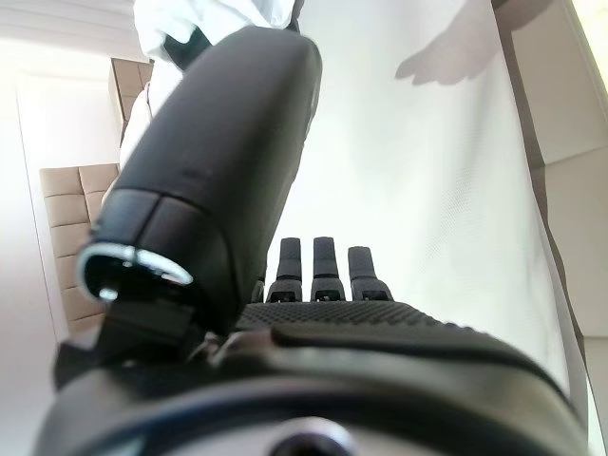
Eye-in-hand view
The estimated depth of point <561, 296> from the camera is 37.7 centimeters.
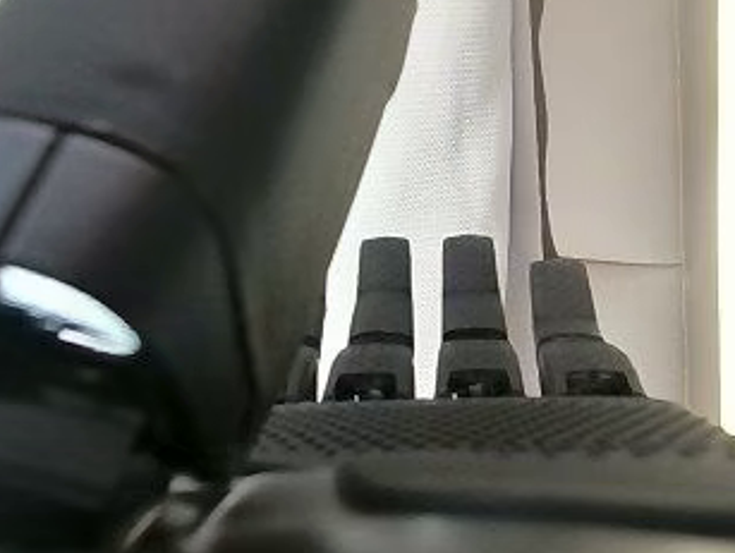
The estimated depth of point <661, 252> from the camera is 51.7 centimeters.
